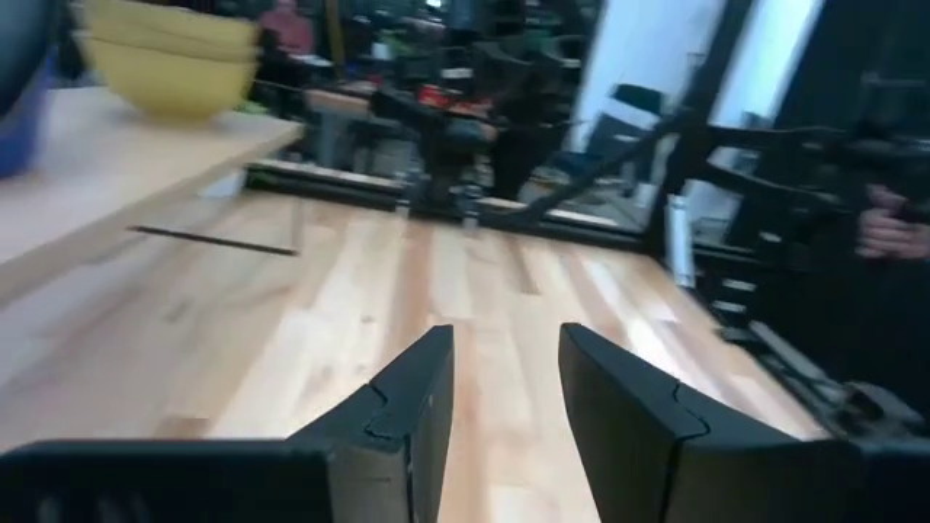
Input: Is the gripper currently to the right of the blue bowl seen at column 21, row 122, so that it must move left?
[1] No [2] Yes
Output: 2
Input: How far does the camera sit from the blue bowl seen at column 21, row 122?
[1] 15.9 inches [2] 4.5 inches [3] 8.5 inches
Output: 3
